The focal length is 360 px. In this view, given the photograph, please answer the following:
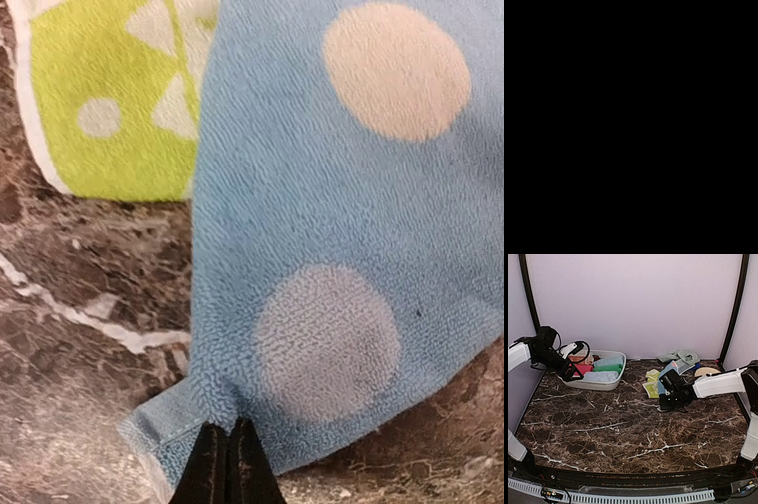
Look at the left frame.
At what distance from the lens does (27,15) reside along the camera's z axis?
0.092 metres

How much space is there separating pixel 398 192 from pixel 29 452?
0.537 feet

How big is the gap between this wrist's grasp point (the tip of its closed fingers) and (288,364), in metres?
0.027

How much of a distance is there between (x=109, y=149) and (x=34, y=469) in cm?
12.9

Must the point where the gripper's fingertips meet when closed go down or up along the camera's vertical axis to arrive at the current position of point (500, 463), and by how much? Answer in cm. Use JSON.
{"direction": "down", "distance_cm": 3.2}

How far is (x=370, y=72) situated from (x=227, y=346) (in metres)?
0.087

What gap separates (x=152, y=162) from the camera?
107 mm

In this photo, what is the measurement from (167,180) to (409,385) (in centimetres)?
9.8

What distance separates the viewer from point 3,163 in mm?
122

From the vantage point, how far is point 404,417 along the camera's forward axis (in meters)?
0.108

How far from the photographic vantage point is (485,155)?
90 millimetres

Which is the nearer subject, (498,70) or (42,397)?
(498,70)

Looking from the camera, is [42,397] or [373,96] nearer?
[373,96]

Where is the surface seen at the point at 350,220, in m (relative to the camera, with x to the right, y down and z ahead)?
(0.027, -0.009, 0.097)

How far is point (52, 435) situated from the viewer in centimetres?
11.1

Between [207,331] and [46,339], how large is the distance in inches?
2.60

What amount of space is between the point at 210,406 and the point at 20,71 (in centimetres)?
12.2

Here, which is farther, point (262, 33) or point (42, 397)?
point (42, 397)

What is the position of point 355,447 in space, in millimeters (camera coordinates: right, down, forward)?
(36, 67, 108)

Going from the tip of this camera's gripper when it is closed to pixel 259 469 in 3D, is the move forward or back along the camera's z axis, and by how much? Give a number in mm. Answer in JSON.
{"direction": "back", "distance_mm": 26}

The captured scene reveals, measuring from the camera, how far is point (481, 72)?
0.281 ft

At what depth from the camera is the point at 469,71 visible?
86 millimetres

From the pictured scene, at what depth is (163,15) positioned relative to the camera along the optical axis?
0.327 feet

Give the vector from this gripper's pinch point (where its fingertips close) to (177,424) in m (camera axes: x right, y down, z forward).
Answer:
(-0.017, 0.003, 0.010)

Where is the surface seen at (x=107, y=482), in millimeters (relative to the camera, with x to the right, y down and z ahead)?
(-53, 87, 108)
